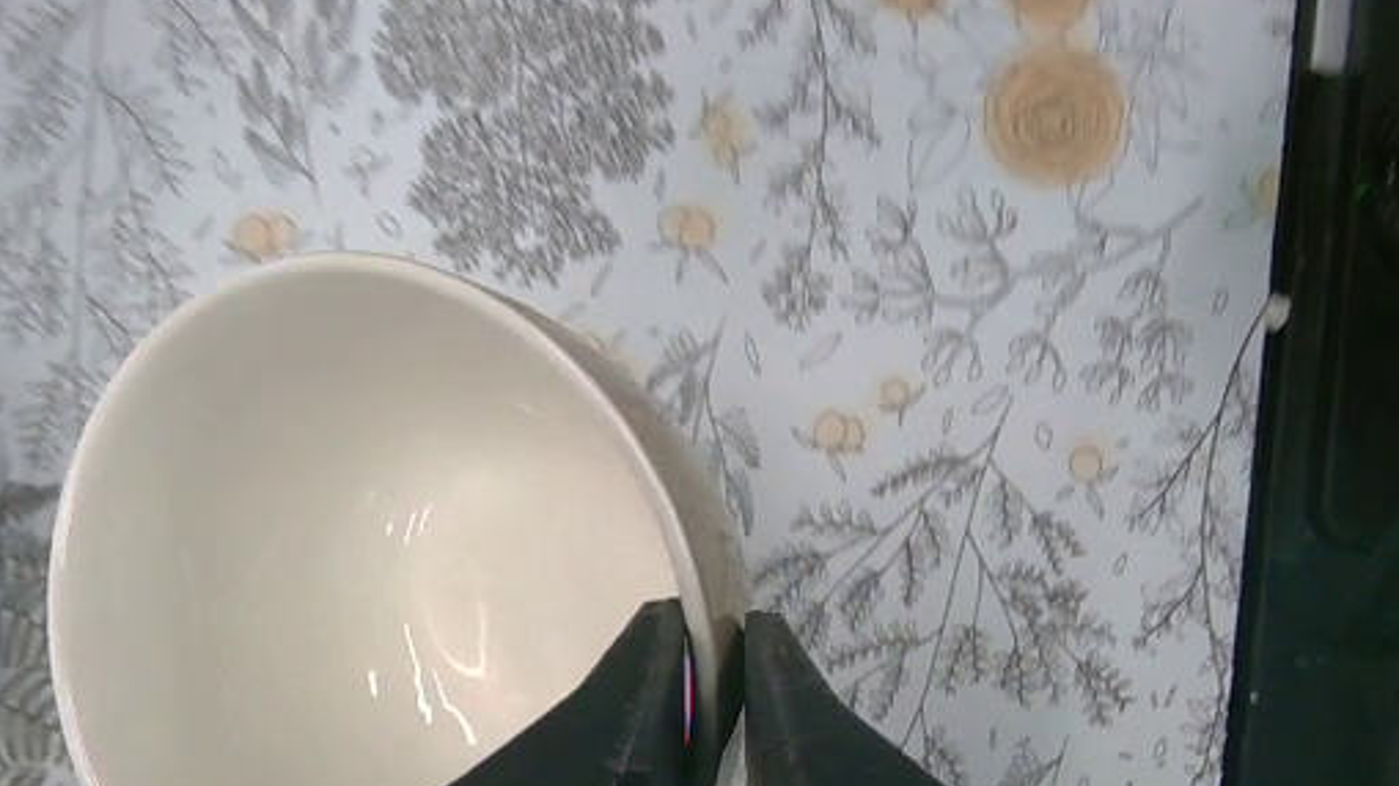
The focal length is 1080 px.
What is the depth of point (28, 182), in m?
0.294
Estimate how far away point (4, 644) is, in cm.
28.7
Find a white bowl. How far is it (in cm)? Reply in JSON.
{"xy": [369, 507], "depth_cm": 19.6}
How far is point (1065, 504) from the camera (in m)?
0.290
